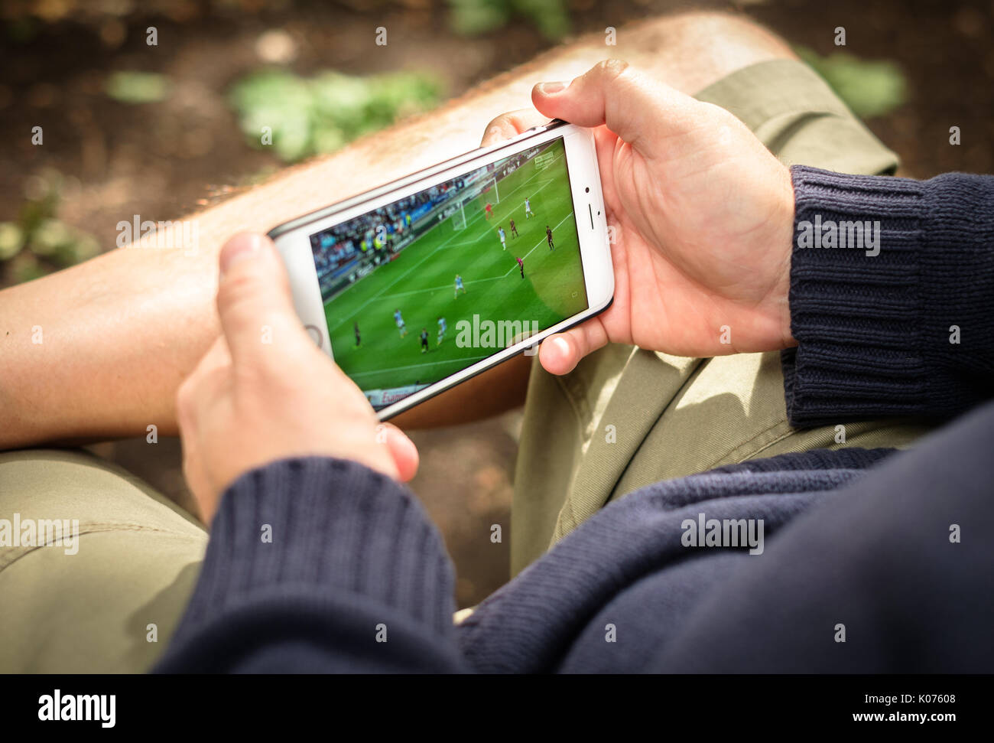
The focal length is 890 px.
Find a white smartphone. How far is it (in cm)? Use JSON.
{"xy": [454, 265], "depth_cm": 40.6}
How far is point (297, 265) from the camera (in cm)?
35.7
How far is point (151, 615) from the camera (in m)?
0.342
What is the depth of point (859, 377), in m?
0.399
